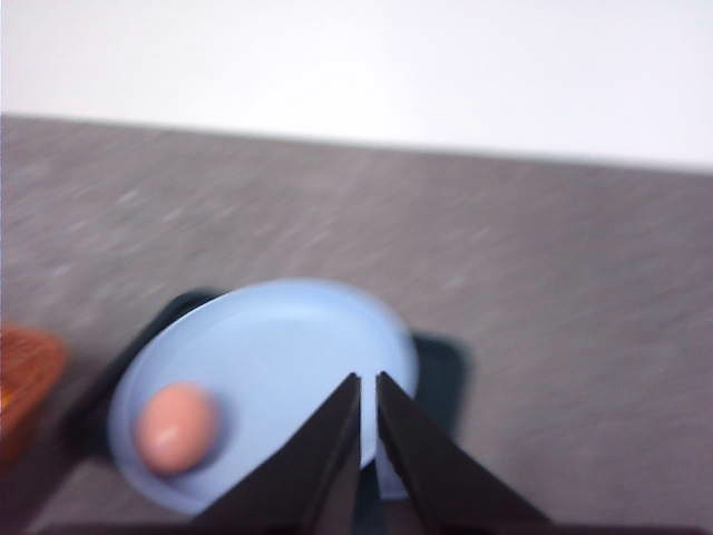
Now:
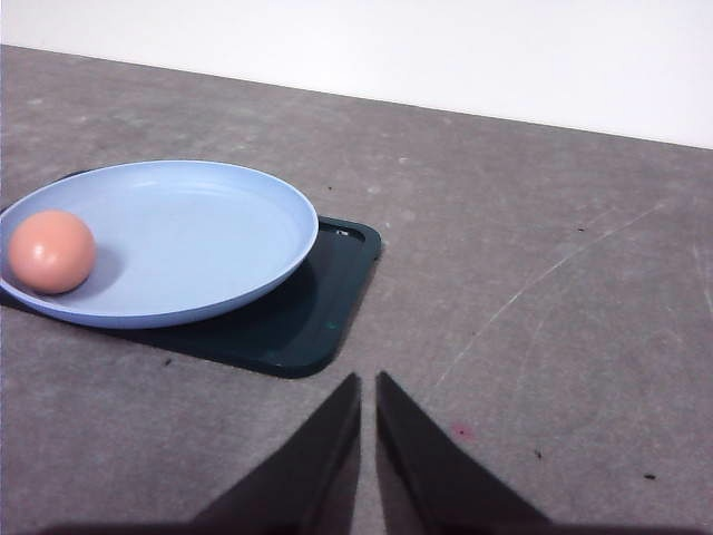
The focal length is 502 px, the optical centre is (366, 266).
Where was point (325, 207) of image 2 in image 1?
[413, 311]
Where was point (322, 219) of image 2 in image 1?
[412, 331]
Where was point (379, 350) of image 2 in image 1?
hidden
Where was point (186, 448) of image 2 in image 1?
out of view
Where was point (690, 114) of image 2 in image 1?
out of view
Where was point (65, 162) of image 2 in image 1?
[166, 275]
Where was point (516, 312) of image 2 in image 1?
[619, 447]
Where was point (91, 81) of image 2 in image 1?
[174, 162]
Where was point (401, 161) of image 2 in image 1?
[479, 236]
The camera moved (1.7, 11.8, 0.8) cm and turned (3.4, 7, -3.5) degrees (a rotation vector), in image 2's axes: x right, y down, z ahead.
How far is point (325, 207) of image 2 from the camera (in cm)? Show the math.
Match in image 1: (413, 311)
Lens distortion: small
Without the rotation = (413, 311) rotated by (-3.4, -7, 3.5) degrees = (348, 342)
Parallax in y = 342 − 207 = 135 px
Pixels from centre = 342 − 266 = 76 px
Depth = (focal length × move down − pixels from centre × move ahead) / parallax = (502 × 11.8 − 76 × 0.8) / 135 = (5923.6 − 60.8) / 135 = 5862.8 / 135 = 43.4 cm
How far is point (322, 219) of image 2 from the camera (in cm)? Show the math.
Match in image 1: (412, 331)
Lens distortion: small
Without the rotation = (412, 331) rotated by (-3.4, -7, 3.5) degrees = (346, 362)
Parallax in y = 362 − 219 = 143 px
Pixels from centre = 362 − 266 = 96 px
Depth = (focal length × move down − pixels from centre × move ahead) / parallax = (502 × 11.8 − 96 × 0.8) / 143 = (5923.6 − 76.8) / 143 = 5846.8 / 143 = 40.9 cm
